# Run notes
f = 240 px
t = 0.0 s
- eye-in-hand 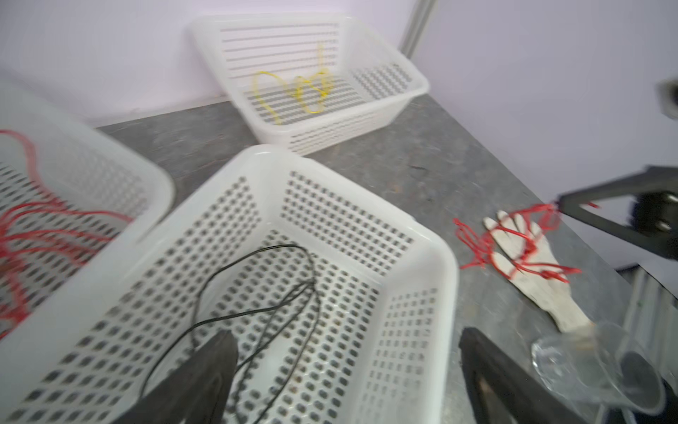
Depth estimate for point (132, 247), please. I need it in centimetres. 18.7 centimeters.
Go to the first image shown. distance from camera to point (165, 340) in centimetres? 23.2 centimeters.
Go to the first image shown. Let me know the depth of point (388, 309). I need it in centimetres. 30.3 centimeters.
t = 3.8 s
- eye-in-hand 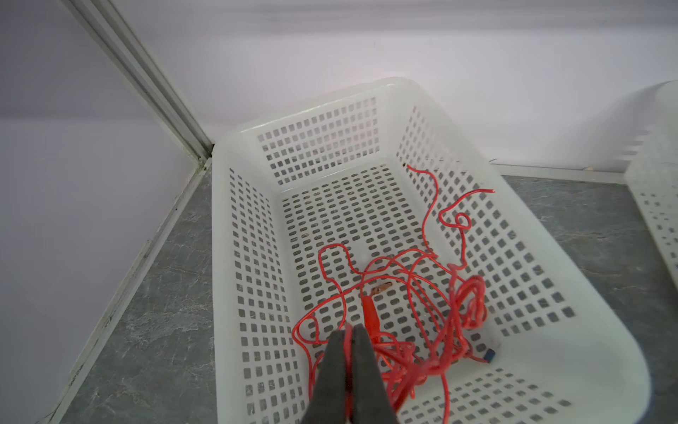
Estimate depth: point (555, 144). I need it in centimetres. 33.6 centimeters.
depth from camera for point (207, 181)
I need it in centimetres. 40.6 centimeters.
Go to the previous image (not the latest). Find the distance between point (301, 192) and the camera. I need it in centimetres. 29.5 centimeters.
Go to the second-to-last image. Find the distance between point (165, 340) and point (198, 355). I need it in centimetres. 21.5 centimeters.
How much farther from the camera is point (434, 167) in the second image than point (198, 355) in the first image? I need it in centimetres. 20.9 centimeters.
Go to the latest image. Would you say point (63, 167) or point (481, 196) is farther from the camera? Point (63, 167).
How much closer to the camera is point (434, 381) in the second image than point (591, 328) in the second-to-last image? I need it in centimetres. 5.6 centimeters.
